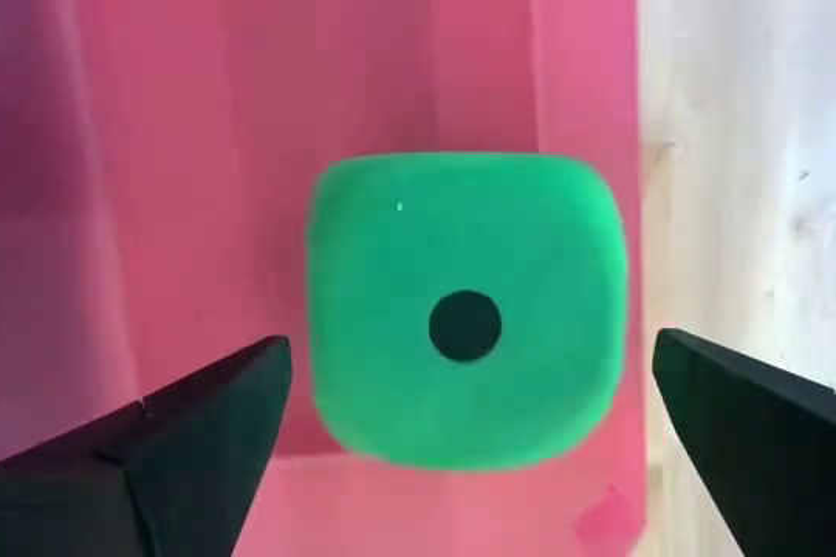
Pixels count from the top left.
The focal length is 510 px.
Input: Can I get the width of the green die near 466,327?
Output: 7.6 cm.
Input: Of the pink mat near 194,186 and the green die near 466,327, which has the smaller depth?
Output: The green die.
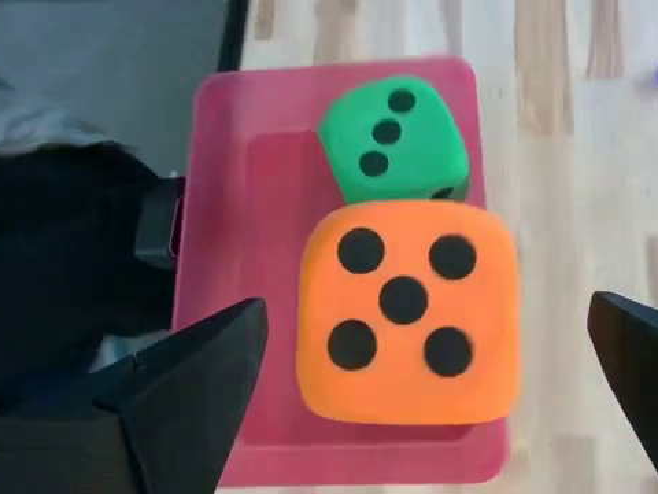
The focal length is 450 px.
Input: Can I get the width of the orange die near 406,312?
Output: 7.7 cm.
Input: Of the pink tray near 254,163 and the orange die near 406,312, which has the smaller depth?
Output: The orange die.
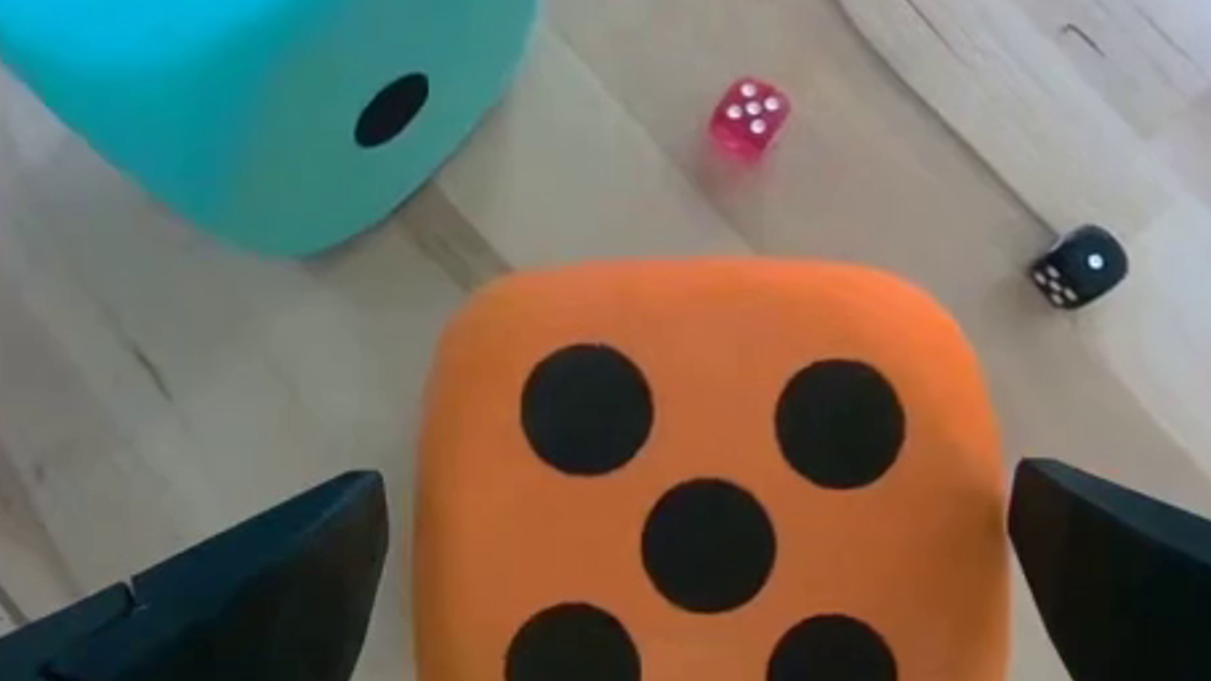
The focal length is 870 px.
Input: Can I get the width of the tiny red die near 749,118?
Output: 1.4 cm.
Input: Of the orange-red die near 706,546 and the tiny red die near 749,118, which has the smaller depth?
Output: The orange-red die.
